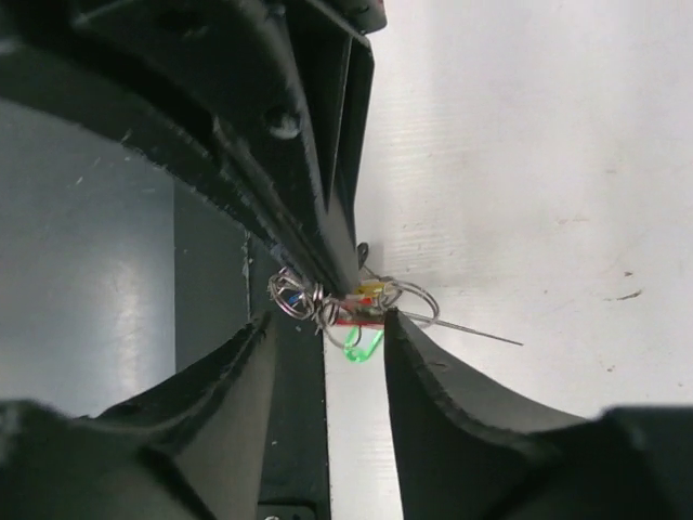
Prompt: Is the surface at x=355, y=61 set back farther from the camera than the surface at x=668, y=347? (Y/N)
Response: N.

Prompt: What's the 3D distance the surface at x=198, y=322 to the surface at x=559, y=285 in cm?
Response: 29.4 centimeters.

Prompt: Let me check the distance from the surface at x=573, y=323 to the surface at x=553, y=379. I need it in cm.
Response: 4.5 centimeters.

Prompt: How far off is the surface at x=198, y=322 from whoever took this picture in cm?
Response: 39.8 centimeters.

Prompt: How far does the camera sit from the surface at x=559, y=285 in cm?
Response: 36.0 centimeters.

